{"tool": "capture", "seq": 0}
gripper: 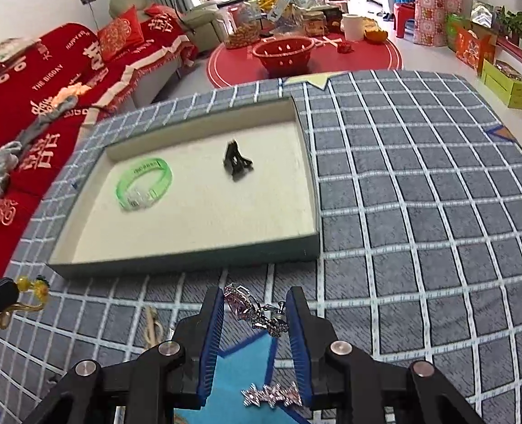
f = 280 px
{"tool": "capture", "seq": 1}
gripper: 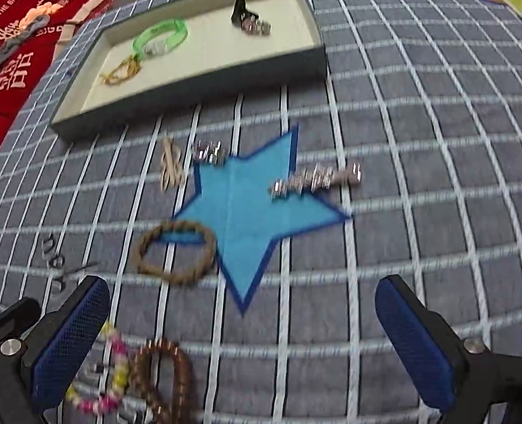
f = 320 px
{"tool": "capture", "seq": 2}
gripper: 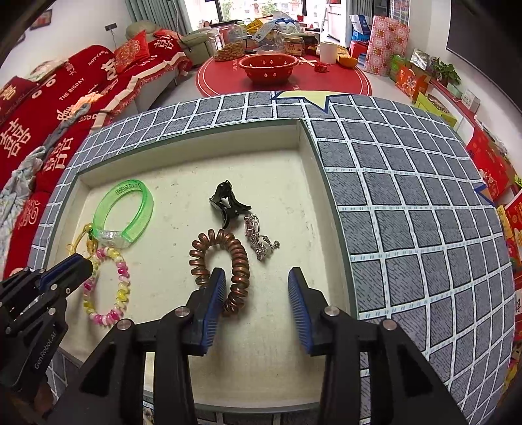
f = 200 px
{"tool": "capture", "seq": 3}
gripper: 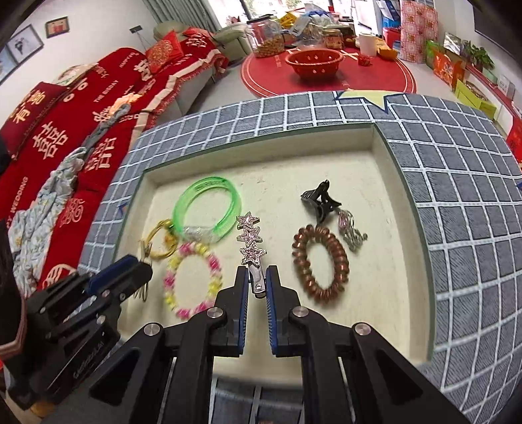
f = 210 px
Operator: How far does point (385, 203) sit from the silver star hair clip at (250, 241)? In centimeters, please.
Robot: 12.4 cm
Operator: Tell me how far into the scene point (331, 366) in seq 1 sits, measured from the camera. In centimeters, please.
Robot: 15.4 cm
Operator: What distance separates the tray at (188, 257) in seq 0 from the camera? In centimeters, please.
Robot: 21.3 cm
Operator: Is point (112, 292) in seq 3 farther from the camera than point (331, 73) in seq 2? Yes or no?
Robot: No
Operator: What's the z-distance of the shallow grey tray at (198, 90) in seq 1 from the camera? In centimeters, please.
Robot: 25.7 cm
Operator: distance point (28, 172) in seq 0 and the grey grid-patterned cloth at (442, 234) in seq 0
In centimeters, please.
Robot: 120.5 cm
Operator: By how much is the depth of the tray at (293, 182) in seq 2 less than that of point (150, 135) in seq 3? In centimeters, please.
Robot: 20.5 cm
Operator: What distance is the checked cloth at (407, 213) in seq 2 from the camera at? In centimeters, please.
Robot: 14.4 cm
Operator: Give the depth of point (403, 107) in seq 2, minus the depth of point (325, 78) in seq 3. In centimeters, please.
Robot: -27.4 cm
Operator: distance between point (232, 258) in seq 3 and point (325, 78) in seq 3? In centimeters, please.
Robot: 58.5 cm
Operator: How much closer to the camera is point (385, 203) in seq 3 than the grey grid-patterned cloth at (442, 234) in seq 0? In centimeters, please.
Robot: 4.1 cm
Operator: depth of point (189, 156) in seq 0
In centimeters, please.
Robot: 34.4 cm
